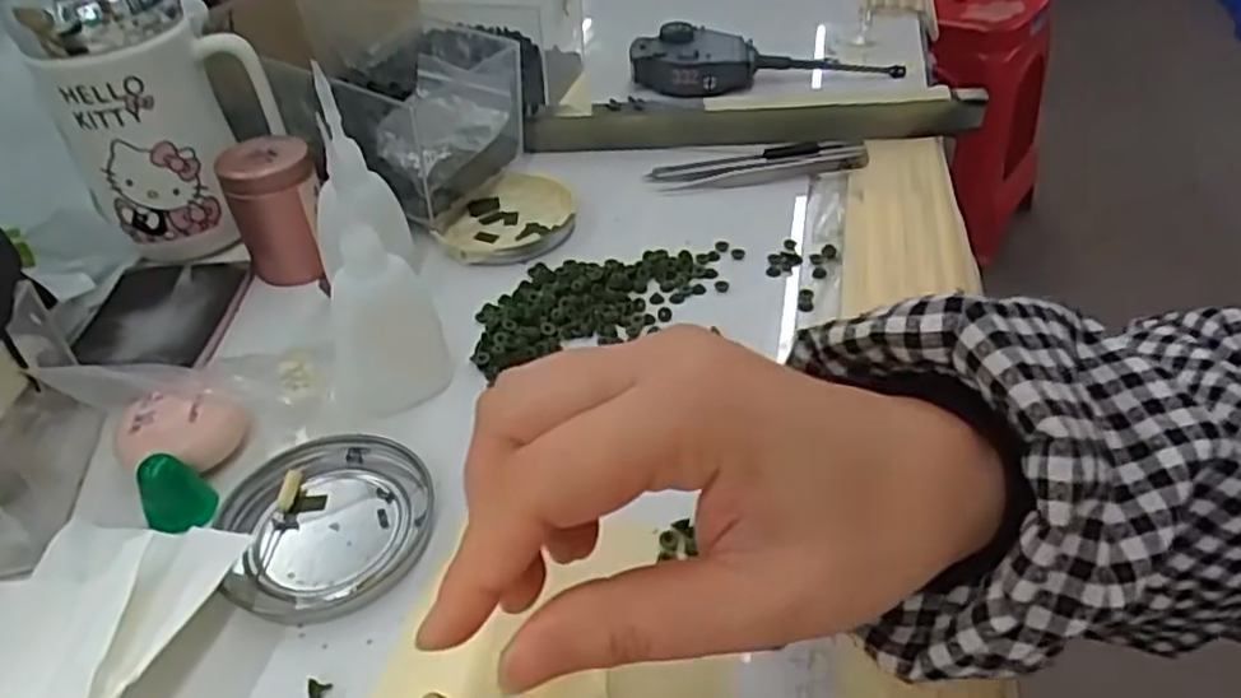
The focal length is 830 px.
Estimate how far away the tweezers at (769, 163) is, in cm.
49.4
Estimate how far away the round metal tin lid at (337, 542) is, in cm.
31.0
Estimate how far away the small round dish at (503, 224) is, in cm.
46.7
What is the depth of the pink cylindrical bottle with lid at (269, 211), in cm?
42.3
